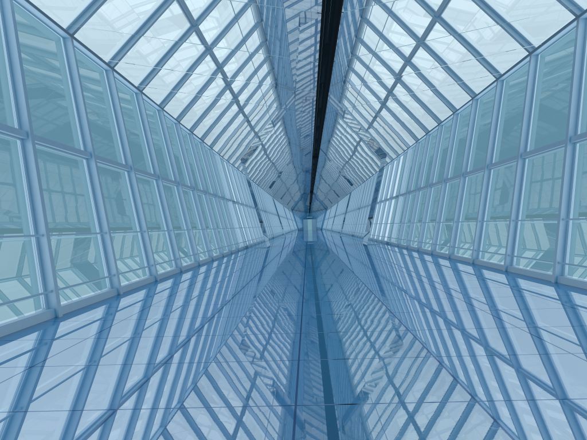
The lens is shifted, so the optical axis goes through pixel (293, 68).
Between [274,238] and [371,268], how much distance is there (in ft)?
109

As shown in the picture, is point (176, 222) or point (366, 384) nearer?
point (366, 384)

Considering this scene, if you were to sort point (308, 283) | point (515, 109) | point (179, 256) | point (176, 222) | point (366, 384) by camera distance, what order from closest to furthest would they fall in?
point (366, 384)
point (308, 283)
point (179, 256)
point (176, 222)
point (515, 109)

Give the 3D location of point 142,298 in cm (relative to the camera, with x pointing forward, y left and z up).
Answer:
(714, 222, -339)

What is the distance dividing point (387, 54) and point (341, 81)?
1347 millimetres

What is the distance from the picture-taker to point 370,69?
29.8 ft

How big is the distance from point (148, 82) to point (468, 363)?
9748 millimetres

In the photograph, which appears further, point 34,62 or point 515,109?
point 34,62

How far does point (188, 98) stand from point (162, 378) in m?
9.75

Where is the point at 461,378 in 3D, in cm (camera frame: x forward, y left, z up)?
(310, -108, -198)

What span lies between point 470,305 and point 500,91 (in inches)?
312

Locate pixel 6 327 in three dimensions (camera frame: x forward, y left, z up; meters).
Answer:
(4.89, 2.89, -2.61)

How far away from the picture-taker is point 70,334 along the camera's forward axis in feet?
15.7

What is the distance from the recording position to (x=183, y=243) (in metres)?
24.5

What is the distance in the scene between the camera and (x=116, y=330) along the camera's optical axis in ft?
16.1

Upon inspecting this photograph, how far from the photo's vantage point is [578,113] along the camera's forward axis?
27.5 ft

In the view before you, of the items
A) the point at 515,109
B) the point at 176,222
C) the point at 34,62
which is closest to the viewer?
the point at 176,222

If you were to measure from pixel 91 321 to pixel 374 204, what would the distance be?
20528 mm

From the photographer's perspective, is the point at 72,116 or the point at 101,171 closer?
the point at 101,171

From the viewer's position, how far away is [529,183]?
2930cm

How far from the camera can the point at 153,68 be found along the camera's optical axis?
34.0 ft

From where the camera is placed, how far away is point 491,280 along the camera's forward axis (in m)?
8.09

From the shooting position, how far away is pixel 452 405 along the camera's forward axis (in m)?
2.65
